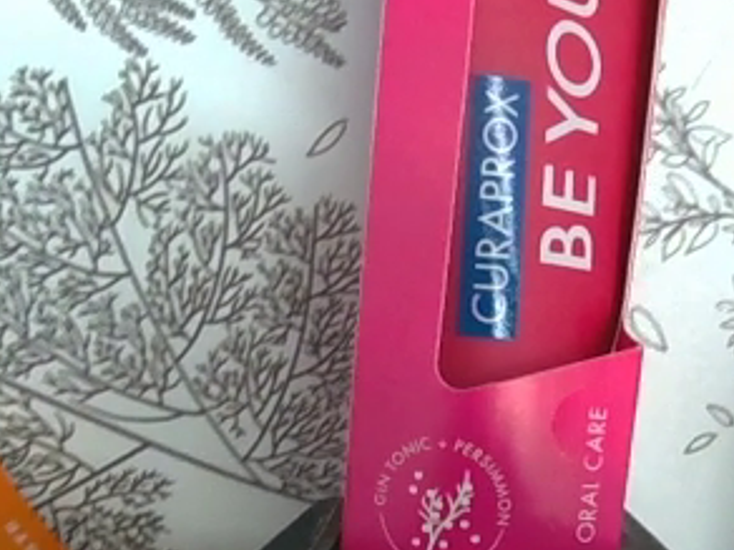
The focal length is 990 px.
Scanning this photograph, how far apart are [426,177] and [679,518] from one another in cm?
7.2

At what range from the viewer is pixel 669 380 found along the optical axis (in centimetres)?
14.9

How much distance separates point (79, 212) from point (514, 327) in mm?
72

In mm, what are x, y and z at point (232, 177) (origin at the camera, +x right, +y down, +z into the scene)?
(-20, -14, 153)

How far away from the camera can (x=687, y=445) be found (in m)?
0.148

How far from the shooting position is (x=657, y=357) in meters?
0.149

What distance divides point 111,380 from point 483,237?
67 mm

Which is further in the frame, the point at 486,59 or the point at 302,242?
the point at 302,242

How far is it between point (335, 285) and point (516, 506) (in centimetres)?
5.1

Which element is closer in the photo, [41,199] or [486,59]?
[486,59]

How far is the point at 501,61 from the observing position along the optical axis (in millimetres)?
119

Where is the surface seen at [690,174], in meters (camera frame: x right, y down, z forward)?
(0.049, -0.015, 0.149)

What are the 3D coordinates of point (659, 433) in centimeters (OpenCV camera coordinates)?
(4.6, 2.4, 14.9)

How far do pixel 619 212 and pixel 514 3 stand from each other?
0.028 metres

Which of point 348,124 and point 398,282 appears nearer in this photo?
point 398,282

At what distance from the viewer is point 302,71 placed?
6.03 inches

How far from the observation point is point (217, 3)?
0.154 meters

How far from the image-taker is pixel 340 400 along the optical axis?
0.497 feet

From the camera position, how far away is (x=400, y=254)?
11.5cm

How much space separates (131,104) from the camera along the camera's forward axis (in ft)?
0.507

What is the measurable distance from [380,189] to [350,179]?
36mm
